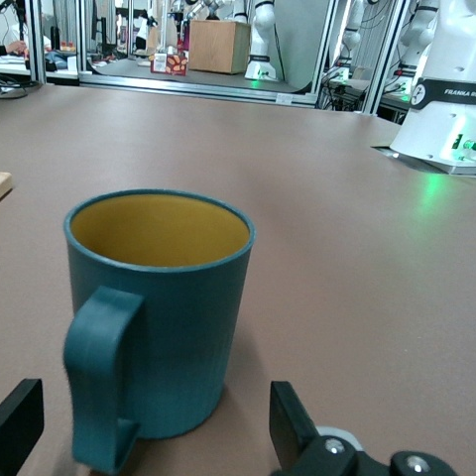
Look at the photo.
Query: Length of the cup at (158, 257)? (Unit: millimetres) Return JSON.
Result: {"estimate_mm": 117}
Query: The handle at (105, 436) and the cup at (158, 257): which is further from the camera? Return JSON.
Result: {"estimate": "cup"}
